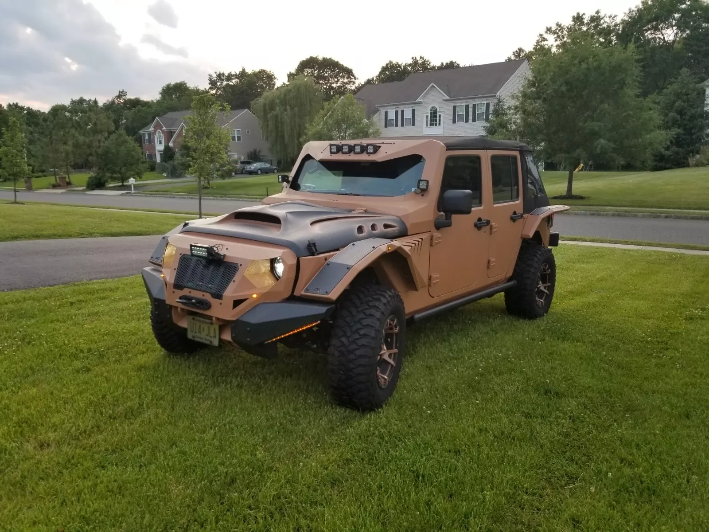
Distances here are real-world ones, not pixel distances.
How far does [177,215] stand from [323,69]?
6181cm

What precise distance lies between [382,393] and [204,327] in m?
1.34

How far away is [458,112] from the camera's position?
44406 millimetres

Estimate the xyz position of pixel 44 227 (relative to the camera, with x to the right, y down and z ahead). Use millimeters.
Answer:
(-6999, -876, 12492)

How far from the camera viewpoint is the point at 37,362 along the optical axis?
463 cm

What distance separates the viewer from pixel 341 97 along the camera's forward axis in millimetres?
31266

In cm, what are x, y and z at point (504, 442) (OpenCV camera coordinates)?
(95, 112, 351)

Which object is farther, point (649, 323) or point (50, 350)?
point (649, 323)

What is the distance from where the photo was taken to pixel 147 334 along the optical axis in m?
5.40

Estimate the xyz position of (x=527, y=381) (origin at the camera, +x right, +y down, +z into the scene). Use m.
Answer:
(1.38, 0.93, 4.43)

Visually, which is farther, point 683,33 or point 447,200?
point 683,33

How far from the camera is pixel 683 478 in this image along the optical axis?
317cm

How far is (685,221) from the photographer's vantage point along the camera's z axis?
16891 millimetres

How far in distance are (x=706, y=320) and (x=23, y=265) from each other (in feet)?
30.6

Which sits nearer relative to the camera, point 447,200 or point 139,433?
point 139,433

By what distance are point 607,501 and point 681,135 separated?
146 ft

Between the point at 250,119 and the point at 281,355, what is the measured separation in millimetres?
58530

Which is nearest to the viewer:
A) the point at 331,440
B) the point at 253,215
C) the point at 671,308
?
the point at 331,440

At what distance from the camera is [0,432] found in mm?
3494

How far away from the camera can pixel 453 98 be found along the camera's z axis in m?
43.9

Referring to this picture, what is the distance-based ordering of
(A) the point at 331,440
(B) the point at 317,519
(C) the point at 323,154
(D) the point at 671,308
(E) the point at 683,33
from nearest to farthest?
(B) the point at 317,519 < (A) the point at 331,440 < (C) the point at 323,154 < (D) the point at 671,308 < (E) the point at 683,33

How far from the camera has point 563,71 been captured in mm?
22828

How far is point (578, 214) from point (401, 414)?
1736cm
